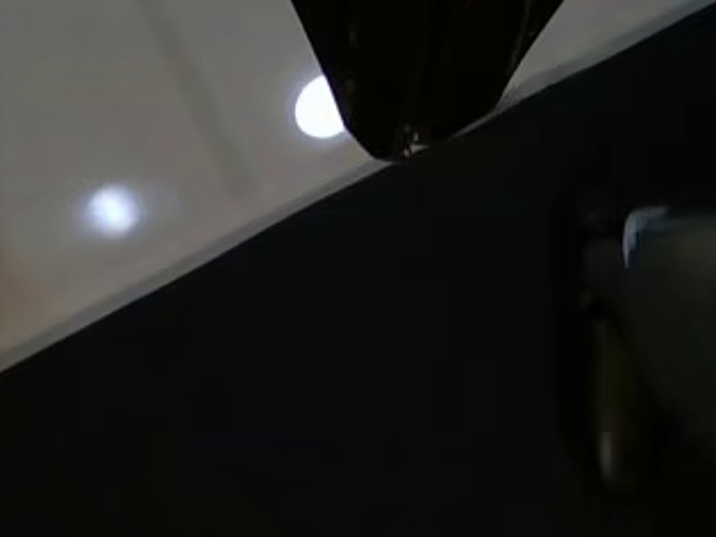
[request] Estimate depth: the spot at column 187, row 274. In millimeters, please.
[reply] 683
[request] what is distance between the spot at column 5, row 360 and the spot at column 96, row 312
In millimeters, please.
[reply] 83
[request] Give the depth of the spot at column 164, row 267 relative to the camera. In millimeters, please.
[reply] 683
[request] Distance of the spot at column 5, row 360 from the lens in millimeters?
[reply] 690
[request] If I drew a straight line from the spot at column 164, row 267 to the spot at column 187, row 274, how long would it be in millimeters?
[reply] 18
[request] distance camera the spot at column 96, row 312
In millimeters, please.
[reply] 684
